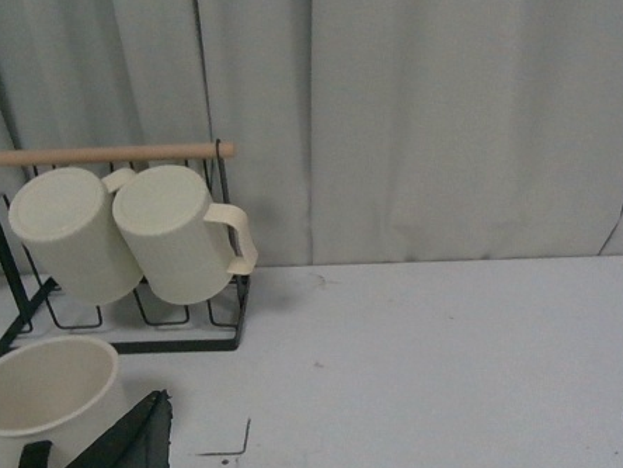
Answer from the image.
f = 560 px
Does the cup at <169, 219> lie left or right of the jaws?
left
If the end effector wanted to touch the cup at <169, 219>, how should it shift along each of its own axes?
left by 131 mm, down by 110 mm, forward by 307 mm
